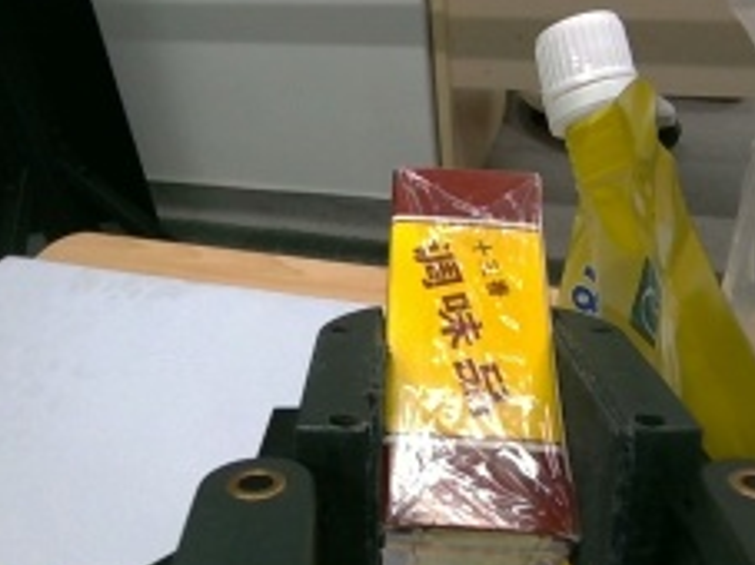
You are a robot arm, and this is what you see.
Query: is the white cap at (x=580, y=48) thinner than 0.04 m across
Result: yes
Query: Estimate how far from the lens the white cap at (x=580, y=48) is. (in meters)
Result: 0.147
